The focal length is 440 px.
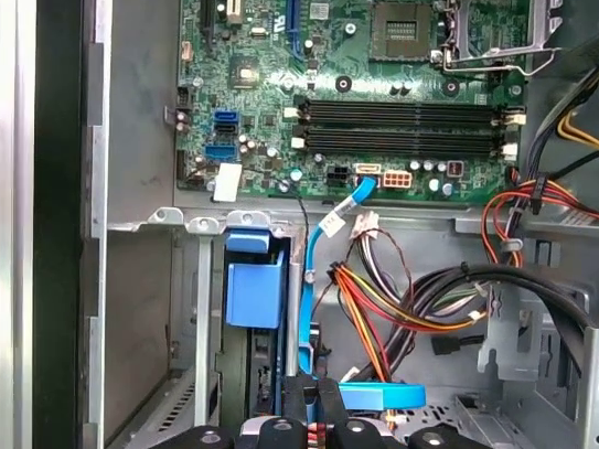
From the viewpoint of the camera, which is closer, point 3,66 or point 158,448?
point 158,448

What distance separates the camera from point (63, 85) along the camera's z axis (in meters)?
0.161

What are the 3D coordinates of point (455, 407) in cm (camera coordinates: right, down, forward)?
(11.3, 13.3, 31.7)

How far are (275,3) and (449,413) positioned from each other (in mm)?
316

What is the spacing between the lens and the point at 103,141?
168 millimetres

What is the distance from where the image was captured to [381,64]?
1.014 ft

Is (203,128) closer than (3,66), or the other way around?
(203,128)

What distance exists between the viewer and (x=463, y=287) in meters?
0.309

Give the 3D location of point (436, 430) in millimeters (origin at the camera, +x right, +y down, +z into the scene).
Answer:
(35, 53, 112)

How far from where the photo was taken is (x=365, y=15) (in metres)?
0.308

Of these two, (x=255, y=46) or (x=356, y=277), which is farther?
(x=255, y=46)

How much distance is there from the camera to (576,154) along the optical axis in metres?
0.315

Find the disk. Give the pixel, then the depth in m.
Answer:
(258, 345), 0.186 m

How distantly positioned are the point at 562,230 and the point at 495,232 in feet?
0.207

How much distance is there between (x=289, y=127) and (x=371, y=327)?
149 millimetres

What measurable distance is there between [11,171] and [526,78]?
1.310 ft

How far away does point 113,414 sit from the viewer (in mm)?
217

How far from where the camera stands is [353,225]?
12.73 inches
